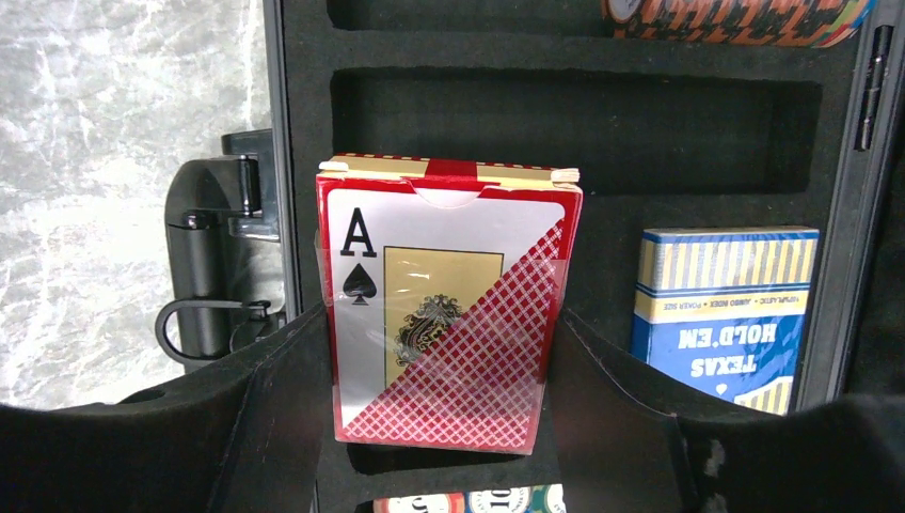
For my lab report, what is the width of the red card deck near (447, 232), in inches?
Best guess: 2.5 inches.

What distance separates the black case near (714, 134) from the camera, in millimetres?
Depth: 185 millimetres.

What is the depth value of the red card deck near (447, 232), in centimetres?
Depth: 11.7 centimetres.

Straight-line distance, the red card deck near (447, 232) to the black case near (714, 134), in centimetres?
Best guess: 13.3 centimetres.

